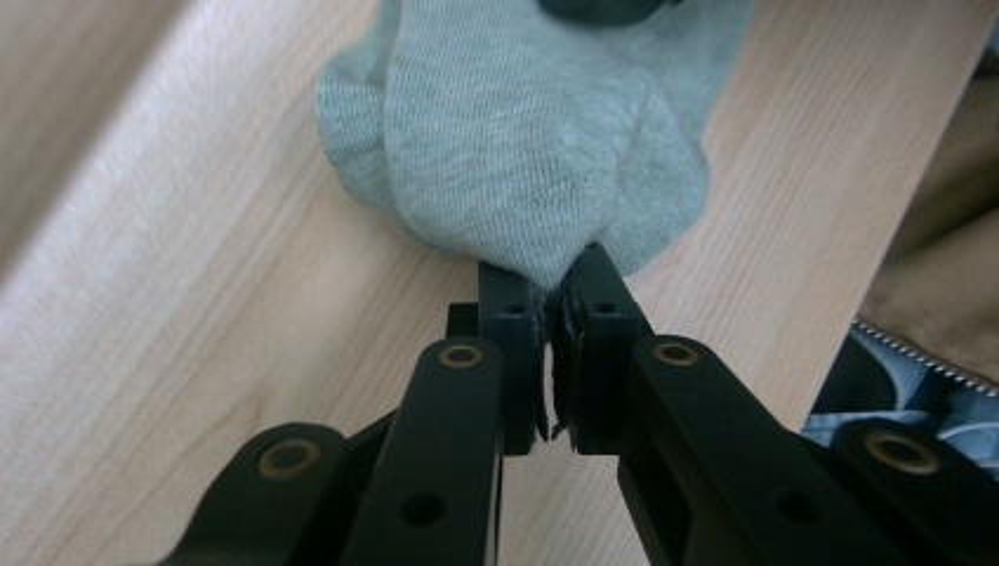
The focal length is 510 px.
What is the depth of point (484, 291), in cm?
8.1
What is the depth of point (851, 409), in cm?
19.7
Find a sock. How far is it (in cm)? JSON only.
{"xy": [519, 130], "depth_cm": 7.9}
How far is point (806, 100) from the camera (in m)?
0.136
